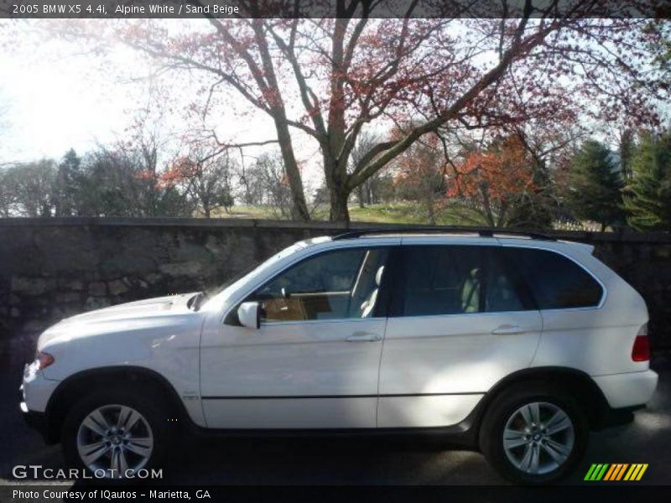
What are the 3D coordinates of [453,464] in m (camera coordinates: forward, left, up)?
(4.43, -0.85, -1.55)

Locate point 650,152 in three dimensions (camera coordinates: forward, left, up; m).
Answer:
(31.73, -16.38, 5.12)

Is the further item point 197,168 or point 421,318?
point 197,168

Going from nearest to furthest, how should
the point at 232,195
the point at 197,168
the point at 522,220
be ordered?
the point at 197,168, the point at 232,195, the point at 522,220

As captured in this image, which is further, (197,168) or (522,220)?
(522,220)

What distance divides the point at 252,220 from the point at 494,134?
4872mm

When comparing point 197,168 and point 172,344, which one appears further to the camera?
point 197,168

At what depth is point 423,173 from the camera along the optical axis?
808 inches

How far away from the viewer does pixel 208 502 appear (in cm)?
384

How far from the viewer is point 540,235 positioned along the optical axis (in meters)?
4.60

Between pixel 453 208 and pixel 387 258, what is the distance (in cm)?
2232

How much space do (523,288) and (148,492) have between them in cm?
282

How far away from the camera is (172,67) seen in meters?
10.7

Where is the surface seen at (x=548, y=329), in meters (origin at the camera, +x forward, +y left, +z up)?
(4.05, -1.42, -0.52)

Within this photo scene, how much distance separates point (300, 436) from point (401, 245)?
1.46 m

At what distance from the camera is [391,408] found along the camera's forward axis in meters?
3.96

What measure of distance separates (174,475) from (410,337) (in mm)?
1875

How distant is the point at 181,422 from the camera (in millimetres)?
3986

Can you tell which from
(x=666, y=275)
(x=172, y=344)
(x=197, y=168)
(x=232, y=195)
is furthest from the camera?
(x=232, y=195)

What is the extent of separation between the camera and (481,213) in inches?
994

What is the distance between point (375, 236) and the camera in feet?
14.6

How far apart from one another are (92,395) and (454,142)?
10130 mm

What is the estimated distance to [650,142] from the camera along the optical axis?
93.3 feet
